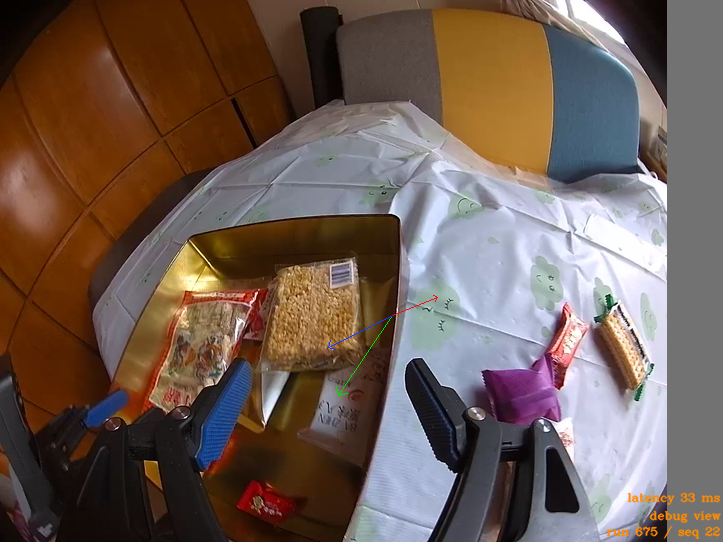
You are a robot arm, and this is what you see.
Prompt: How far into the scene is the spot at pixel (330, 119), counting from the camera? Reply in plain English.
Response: I'd estimate 61.7 centimeters.

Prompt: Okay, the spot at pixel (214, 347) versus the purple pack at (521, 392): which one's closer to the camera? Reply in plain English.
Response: The purple pack at (521, 392) sits closer.

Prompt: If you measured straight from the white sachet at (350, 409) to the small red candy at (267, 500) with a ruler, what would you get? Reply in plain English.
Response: 9.5 centimeters

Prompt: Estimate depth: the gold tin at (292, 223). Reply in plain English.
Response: Its depth is about 25.7 centimeters.

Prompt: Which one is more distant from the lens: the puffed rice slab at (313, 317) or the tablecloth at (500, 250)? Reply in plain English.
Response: Probably the tablecloth.

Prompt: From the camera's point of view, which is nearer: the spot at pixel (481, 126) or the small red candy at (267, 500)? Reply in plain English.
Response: Pretty sure it's the small red candy at (267, 500).

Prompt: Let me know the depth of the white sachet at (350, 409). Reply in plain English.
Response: Roughly 15.8 centimeters from the viewpoint.

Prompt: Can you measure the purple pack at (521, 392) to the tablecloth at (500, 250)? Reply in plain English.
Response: approx 15.4 centimeters

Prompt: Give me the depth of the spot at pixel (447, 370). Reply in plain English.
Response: Roughly 17.7 centimeters from the viewpoint.

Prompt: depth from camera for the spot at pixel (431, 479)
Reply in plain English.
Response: Close to 13.3 centimeters.

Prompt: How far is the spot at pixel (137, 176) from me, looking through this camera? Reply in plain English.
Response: 66.7 centimeters or so.

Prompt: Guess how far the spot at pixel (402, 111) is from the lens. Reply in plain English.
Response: The camera is 56.4 centimeters from the spot at pixel (402, 111).

